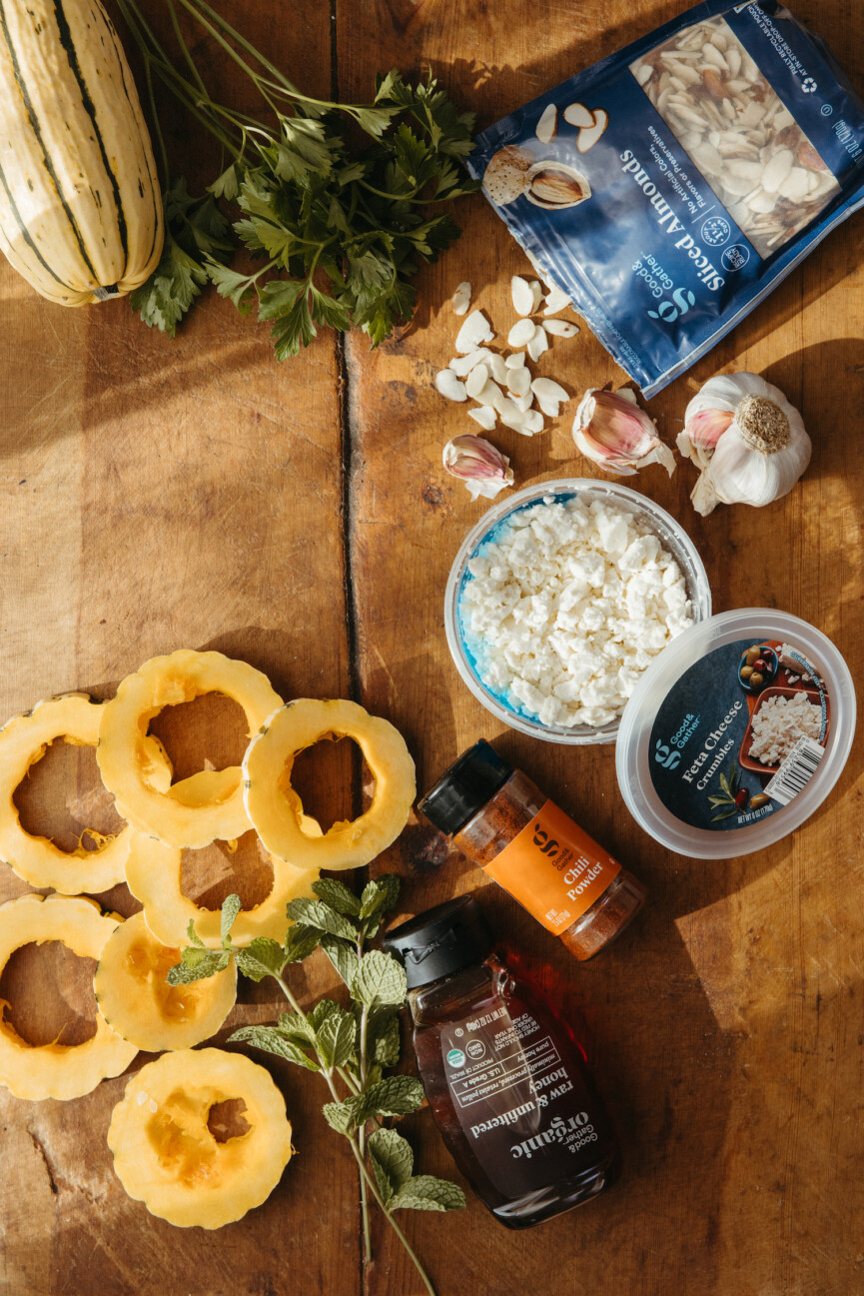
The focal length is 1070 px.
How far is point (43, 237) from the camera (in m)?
0.422
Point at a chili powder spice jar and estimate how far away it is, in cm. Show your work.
Pixel: (532, 850)
Endpoints: (447, 770), (620, 930)
Apparent span = sqrt((620 - 447)^2 + (930 - 770)^2) = 236 px
Actual span ≈ 9.6 cm
Distance from the camera = focal length * actual span / apparent span = 1070 * 9.6 / 236 = 43.5 cm
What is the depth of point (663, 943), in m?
0.463
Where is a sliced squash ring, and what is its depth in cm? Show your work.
Pixel: (135, 754)
Endpoints: (166, 845), (192, 650)
Apparent span = sqrt((192 - 166)^2 + (845 - 650)^2) = 197 px
Actual span ≈ 8.4 cm
Distance from the camera = focal length * actual span / apparent span = 1070 * 8.4 / 197 = 45.6 cm
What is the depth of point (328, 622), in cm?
47.3
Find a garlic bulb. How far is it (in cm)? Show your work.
Pixel: (742, 442)
Endpoints: (737, 374), (746, 503)
Apparent span = sqrt((746 - 737)^2 + (503 - 374)^2) = 129 px
Actual span ≈ 5.4 cm
Distance from the camera = focal length * actual span / apparent span = 1070 * 5.4 / 129 = 44.8 cm
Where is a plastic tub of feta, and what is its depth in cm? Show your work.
Pixel: (568, 606)
Endpoints: (485, 706), (651, 502)
Apparent span = sqrt((651 - 485)^2 + (706 - 502)^2) = 263 px
Actual span ≈ 10.9 cm
Distance from the camera = focal length * actual span / apparent span = 1070 * 10.9 / 263 = 44.3 cm
